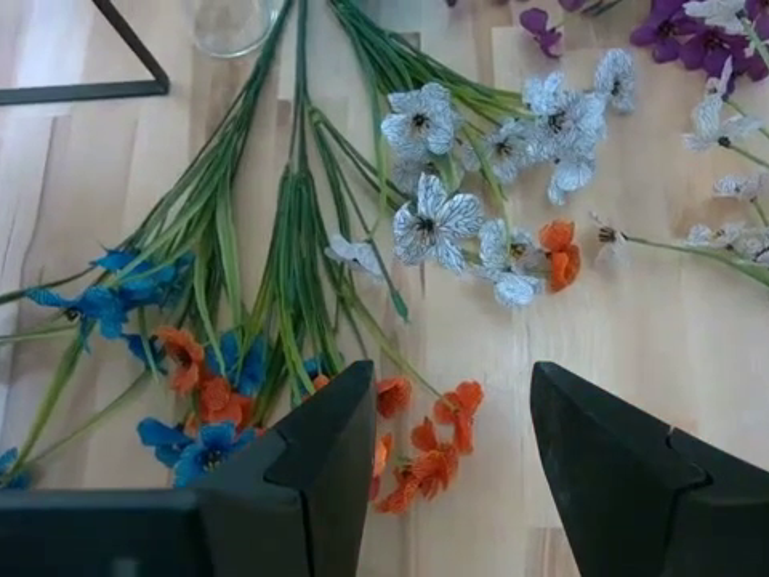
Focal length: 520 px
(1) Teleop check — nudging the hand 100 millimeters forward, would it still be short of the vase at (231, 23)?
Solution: yes
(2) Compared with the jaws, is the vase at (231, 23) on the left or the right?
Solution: Easy: left.
